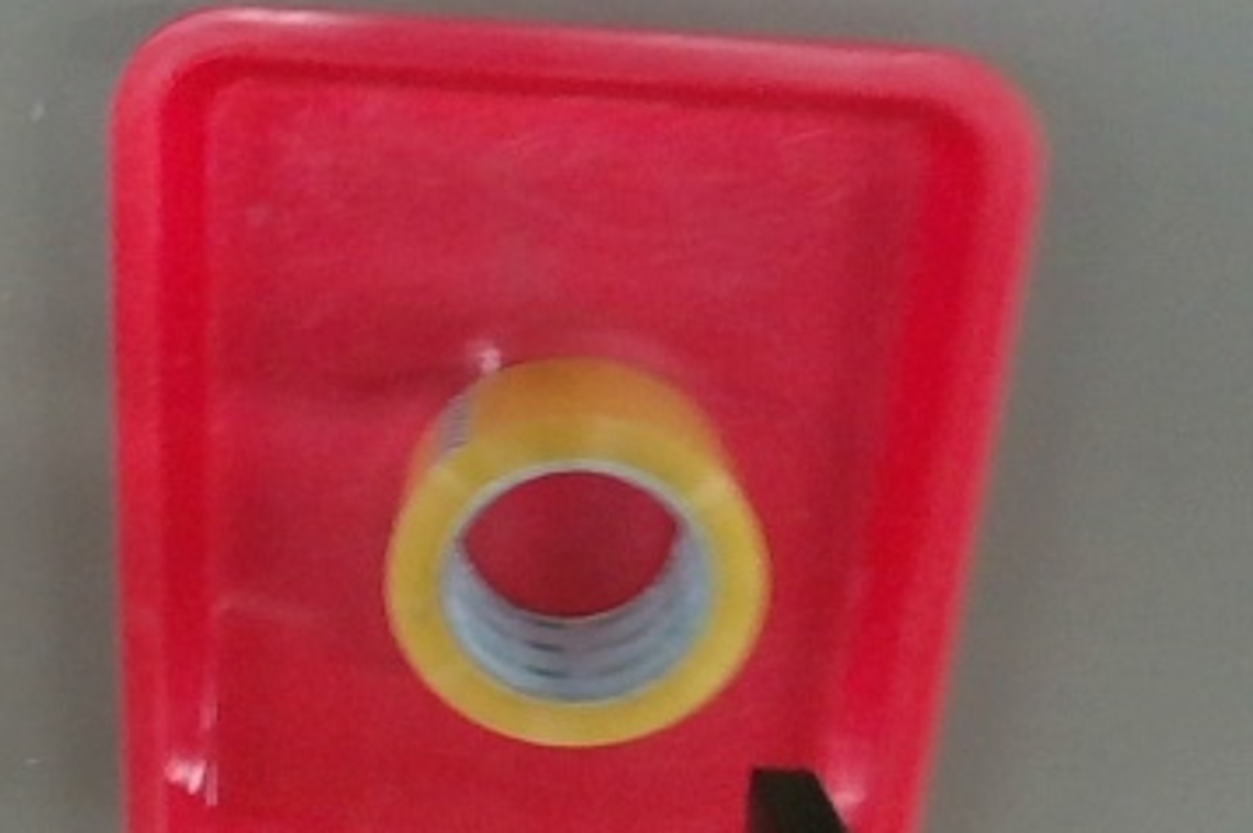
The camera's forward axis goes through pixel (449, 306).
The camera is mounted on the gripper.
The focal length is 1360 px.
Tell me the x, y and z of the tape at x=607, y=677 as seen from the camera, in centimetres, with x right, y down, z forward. (4.9, 11.6, 42.4)
